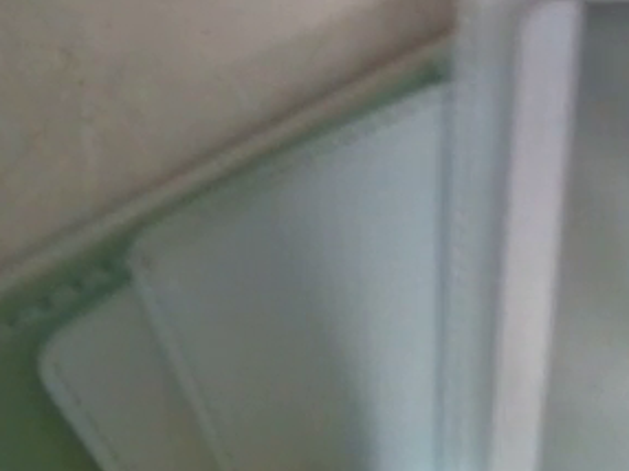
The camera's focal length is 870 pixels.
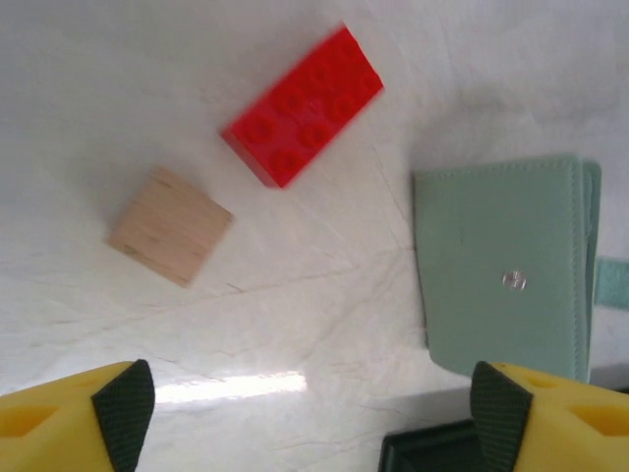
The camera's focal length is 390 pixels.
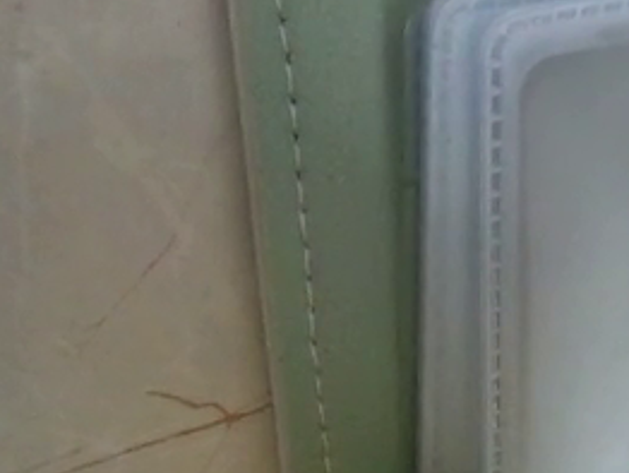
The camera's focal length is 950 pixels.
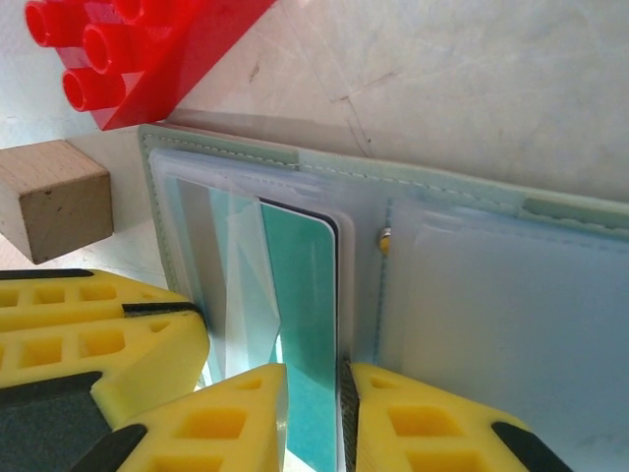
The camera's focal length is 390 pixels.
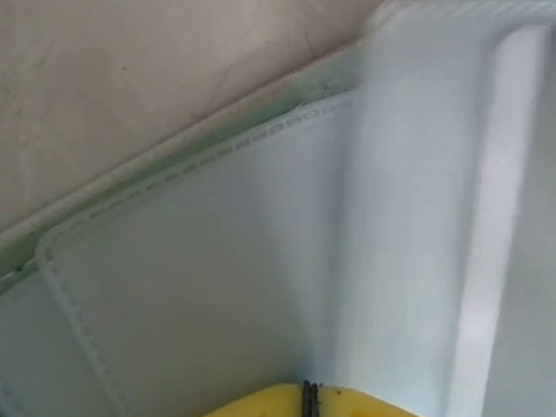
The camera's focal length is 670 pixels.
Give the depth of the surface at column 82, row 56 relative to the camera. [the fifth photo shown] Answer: ~6.7 cm
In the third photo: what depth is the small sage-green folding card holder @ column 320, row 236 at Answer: ~7.7 cm
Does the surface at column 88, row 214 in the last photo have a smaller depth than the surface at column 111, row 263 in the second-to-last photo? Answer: Yep
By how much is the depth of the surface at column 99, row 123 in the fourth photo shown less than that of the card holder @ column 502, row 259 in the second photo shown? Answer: 7.5 cm
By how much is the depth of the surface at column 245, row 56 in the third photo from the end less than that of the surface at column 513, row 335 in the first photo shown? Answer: 2.0 cm
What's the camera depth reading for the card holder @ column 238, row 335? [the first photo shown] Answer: ~8.9 cm
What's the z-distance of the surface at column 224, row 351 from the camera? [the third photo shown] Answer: ~8.0 cm
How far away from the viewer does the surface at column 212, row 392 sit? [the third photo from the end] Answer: ~8.2 cm
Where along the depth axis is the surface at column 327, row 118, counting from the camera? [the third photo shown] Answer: ~7.4 cm
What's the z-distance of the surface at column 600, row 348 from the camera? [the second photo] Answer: ~30.5 cm
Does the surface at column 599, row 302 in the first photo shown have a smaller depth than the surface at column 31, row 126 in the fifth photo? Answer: Nope
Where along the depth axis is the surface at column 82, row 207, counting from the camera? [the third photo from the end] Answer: ~7.1 cm
